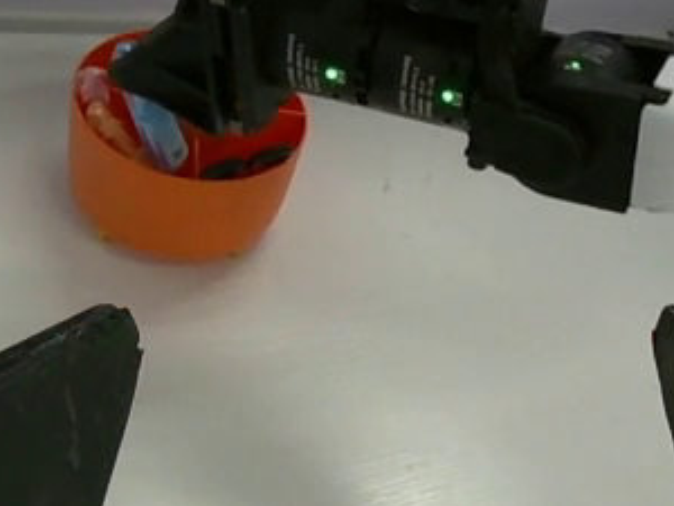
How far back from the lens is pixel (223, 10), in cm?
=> Approximately 40.8 centimetres.
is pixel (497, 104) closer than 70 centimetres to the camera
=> Yep
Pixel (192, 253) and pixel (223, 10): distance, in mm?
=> Around 209 millimetres.
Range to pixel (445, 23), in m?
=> Close to 0.375 metres.
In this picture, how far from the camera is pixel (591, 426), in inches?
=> Looks like 23.7 inches.
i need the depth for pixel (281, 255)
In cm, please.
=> I'd estimate 63.1 centimetres.
